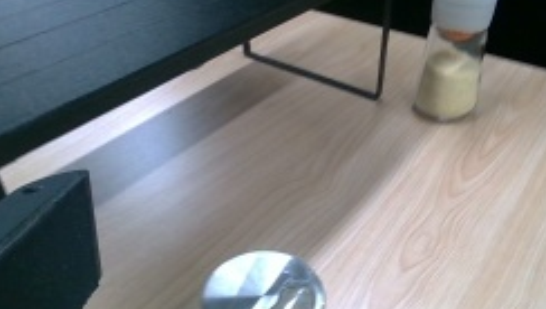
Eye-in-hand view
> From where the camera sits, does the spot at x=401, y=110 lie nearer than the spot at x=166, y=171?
No
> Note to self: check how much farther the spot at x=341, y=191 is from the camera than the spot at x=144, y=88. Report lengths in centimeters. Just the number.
16.3
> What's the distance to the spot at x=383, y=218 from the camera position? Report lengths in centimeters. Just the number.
47.6
